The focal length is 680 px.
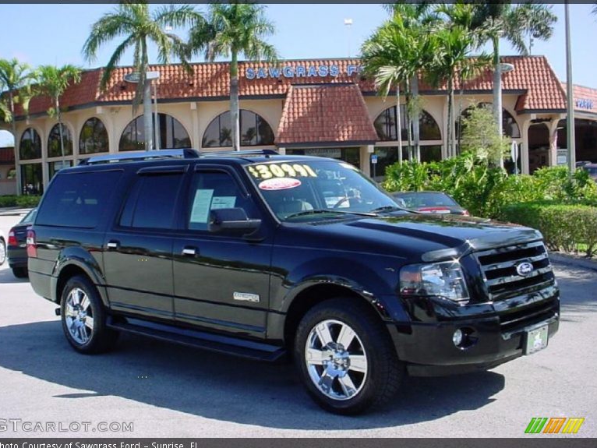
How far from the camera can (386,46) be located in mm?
25911

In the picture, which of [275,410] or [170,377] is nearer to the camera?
[275,410]

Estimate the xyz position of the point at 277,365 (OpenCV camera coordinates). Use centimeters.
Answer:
(-21, 138, 664)

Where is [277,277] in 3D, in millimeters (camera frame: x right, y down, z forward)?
(-170, 427, 5404)

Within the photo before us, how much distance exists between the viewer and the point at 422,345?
4694mm

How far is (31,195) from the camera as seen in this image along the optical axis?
4624 cm

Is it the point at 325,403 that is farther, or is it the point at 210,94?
the point at 210,94

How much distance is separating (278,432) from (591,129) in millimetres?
52321

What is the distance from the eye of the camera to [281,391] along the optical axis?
19.2 ft

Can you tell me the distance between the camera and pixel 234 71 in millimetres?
32006

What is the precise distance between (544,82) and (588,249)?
82.9 ft

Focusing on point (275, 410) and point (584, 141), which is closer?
point (275, 410)

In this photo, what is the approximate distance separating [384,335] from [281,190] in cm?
168

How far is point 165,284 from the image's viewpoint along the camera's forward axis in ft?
20.6

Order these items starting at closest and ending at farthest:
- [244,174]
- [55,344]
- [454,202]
[244,174], [55,344], [454,202]

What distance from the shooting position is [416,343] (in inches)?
185

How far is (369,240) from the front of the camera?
16.4 ft

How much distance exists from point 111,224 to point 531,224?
32.7 ft

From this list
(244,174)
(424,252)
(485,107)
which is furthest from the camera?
(485,107)

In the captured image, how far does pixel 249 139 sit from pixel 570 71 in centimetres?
1888

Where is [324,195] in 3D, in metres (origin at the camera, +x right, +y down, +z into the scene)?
(0.23, -0.26, 6.09)

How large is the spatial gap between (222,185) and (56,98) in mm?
37084

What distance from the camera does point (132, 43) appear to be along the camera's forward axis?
30.8m
